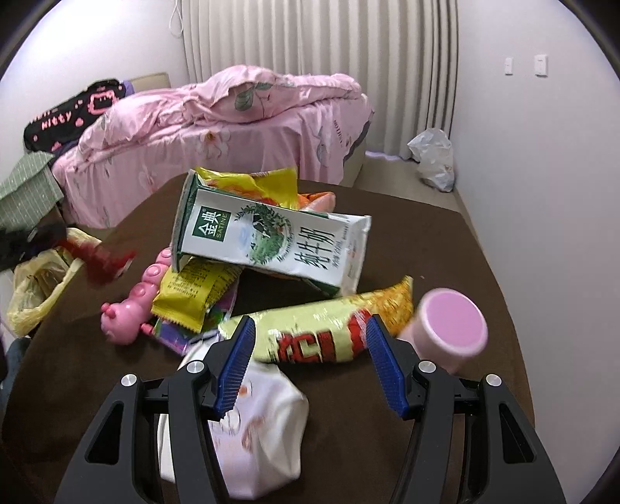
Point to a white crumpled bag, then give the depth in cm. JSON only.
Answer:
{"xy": [264, 419], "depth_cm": 10.9}

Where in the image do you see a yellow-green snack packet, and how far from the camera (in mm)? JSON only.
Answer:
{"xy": [329, 330], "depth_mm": 157}

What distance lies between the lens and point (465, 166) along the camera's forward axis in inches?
49.93

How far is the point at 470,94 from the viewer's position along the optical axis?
41.70 inches

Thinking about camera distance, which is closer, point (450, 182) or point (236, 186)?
point (236, 186)

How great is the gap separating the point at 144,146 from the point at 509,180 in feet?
4.384

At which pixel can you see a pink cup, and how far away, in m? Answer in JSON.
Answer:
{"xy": [450, 326], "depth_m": 0.120}

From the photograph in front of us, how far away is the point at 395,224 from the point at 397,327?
18.9cm

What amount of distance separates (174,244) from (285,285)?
0.107 meters

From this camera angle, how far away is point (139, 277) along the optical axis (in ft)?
0.692

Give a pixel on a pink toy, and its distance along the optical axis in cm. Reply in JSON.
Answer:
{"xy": [132, 306], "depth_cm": 15.7}

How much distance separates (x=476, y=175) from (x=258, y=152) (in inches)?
50.19

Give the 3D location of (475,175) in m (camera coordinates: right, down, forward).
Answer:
(0.971, -0.501, 1.099)

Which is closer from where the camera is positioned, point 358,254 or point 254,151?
point 358,254

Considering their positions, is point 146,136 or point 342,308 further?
point 146,136

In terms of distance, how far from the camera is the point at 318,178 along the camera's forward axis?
531 mm

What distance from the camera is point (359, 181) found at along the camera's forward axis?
155.0cm

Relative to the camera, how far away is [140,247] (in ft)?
0.806

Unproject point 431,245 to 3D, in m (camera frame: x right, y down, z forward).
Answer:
(0.160, -0.019, 0.288)

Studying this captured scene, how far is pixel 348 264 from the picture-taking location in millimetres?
196

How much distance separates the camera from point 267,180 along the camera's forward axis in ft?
0.905

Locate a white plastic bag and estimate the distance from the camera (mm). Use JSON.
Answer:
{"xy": [434, 159], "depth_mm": 1401}
